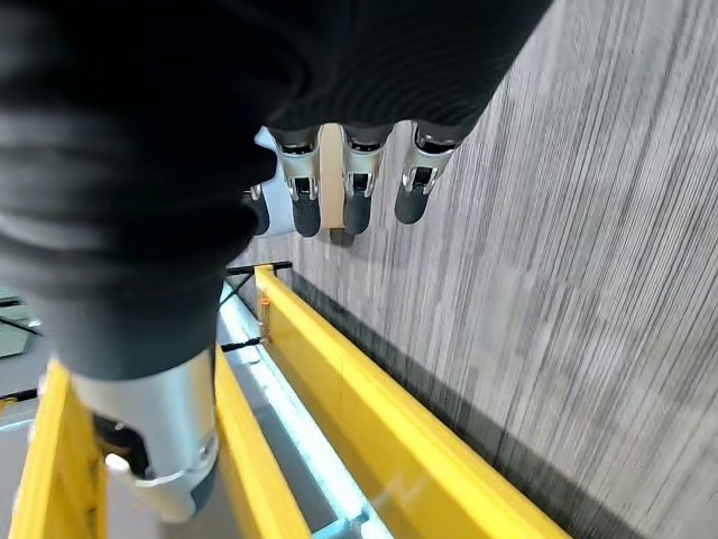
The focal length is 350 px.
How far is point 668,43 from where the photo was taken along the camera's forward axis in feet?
1.257

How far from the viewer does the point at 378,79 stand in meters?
0.066

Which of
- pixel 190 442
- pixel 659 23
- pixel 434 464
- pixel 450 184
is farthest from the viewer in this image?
pixel 450 184

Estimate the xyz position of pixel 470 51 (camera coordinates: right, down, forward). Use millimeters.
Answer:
(23, -42, 64)

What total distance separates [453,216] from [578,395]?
36.5 centimetres

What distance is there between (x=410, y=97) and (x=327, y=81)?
0.020 meters

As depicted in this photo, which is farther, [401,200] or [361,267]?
[361,267]

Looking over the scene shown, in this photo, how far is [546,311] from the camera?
56.7 centimetres

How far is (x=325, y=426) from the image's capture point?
3.187ft

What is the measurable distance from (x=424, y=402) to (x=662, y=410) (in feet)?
1.575

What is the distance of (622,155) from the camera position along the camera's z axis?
44.4 centimetres

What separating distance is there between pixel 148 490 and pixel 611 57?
60.6 cm

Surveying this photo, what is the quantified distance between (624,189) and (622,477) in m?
0.413

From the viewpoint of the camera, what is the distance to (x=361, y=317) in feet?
3.405

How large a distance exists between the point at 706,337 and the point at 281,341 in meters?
1.065

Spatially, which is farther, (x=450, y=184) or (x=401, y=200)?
(x=450, y=184)

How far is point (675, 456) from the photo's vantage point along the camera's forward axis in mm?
457

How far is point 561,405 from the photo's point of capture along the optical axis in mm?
577

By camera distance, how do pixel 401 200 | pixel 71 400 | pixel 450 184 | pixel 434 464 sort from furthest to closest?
pixel 71 400 → pixel 450 184 → pixel 434 464 → pixel 401 200

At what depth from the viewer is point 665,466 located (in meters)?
0.467

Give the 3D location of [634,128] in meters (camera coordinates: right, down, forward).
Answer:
(0.354, -0.192, 0.428)

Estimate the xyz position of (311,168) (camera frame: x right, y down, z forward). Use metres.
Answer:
(-0.013, -0.048, 0.146)

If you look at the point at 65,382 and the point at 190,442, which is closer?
the point at 190,442
